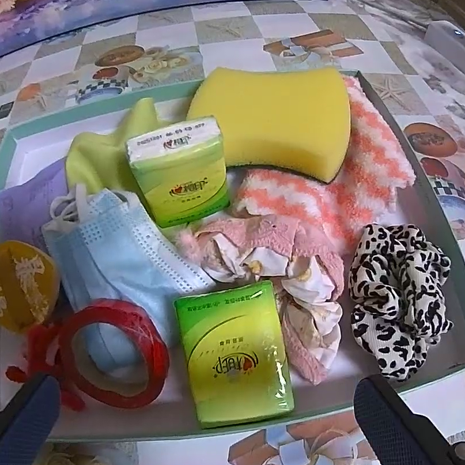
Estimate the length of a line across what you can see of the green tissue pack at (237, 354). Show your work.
Real span ≈ 4.5 cm
Edge pixels: (187, 365), (283, 346)
Span in pixels = √((283 − 187)² + (365 − 346)²) = 98 px
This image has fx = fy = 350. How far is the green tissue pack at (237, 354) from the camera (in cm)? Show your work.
Depth = focal length × real span / span in pixels = 350 × 4.5 / 98 = 16.1 cm
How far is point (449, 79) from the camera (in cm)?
26.9
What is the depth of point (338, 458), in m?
0.160
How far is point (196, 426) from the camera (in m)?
0.171
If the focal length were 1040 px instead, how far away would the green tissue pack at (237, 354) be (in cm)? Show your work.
Depth = focal length × real span / span in pixels = 1040 × 4.5 / 98 = 47.8 cm
